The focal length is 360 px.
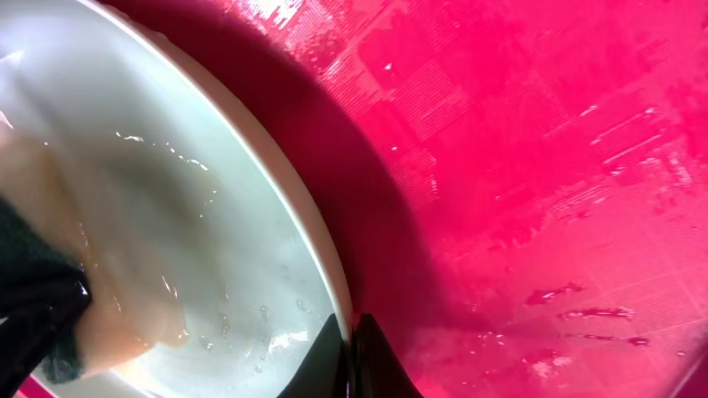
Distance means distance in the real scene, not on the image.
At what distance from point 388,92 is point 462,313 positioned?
0.06 m

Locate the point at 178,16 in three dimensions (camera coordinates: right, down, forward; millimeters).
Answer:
(-41, -43, 85)

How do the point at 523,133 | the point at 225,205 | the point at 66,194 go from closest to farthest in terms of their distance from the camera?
the point at 523,133, the point at 225,205, the point at 66,194

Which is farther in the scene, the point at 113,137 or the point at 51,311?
the point at 51,311

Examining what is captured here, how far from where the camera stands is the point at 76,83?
10.0cm

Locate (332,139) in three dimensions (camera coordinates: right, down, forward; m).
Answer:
(-0.004, -0.013, 0.084)

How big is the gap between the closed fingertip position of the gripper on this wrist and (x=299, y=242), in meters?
0.03

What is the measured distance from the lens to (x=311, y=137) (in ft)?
0.28

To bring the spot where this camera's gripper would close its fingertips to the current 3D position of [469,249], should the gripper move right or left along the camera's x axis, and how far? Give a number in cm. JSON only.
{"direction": "right", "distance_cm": 2.8}

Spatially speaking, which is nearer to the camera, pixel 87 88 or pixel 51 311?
pixel 87 88

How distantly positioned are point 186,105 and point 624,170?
9.6 cm

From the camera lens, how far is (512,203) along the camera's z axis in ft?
0.25

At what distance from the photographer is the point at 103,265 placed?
13.4 cm

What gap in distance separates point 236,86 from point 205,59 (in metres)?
0.01

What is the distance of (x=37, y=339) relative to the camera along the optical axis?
124 millimetres

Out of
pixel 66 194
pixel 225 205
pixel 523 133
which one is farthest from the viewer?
pixel 66 194

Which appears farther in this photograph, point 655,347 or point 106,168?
point 106,168

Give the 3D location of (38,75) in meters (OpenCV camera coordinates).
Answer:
(-0.091, -0.036, 0.104)

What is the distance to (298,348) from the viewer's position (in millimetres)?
113

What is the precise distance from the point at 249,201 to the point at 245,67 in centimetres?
3.3

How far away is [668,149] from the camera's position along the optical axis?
0.06m

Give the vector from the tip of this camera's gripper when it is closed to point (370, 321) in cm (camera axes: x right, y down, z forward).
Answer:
(0.5, -0.6, -1.0)

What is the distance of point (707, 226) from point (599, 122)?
0.03 meters

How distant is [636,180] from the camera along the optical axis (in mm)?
66

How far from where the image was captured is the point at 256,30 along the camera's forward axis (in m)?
0.08

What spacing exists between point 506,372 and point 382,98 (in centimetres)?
7.8

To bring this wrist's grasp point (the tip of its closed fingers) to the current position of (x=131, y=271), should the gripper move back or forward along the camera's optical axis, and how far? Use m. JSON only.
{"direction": "forward", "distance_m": 0.034}
